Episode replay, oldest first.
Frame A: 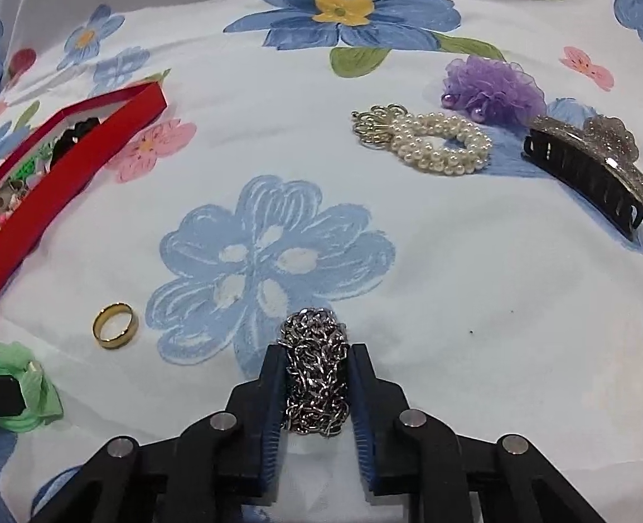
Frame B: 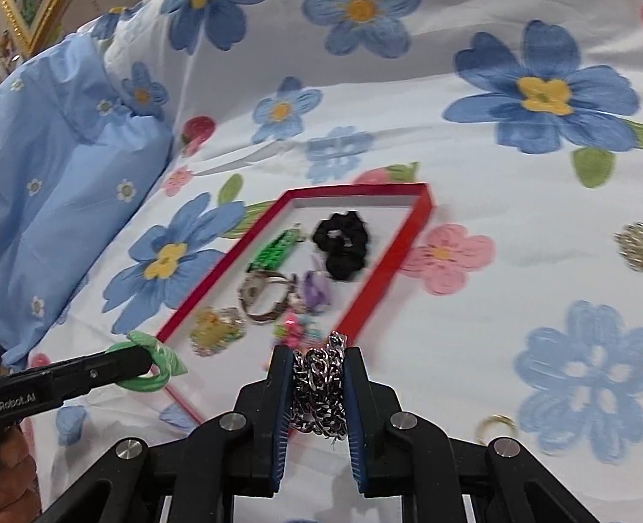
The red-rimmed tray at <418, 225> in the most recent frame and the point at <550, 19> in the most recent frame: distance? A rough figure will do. ~40 cm
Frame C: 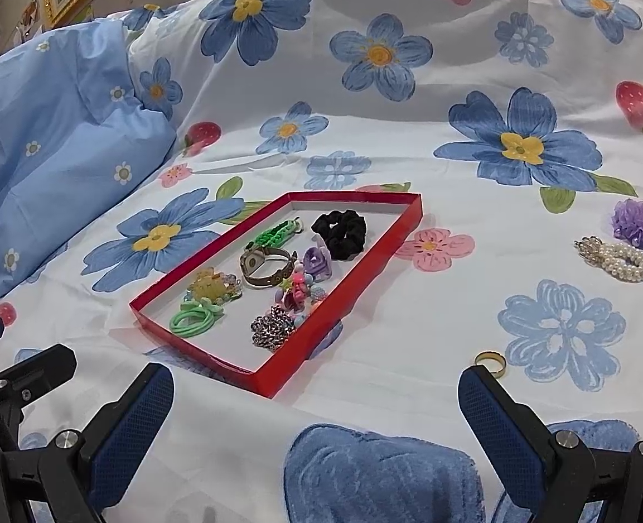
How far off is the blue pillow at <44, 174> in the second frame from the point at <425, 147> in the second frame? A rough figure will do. About 87 cm.
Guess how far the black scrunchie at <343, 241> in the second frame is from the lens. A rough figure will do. Maybe 33 cm.
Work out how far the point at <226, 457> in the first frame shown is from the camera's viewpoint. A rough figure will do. I'd say 7 cm.
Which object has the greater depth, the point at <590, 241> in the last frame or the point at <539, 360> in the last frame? The point at <590, 241> in the last frame is more distant.
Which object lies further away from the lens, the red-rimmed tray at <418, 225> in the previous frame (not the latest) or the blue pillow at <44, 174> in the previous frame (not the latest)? That's the blue pillow.
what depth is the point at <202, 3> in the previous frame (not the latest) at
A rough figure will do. Close to 48 cm.
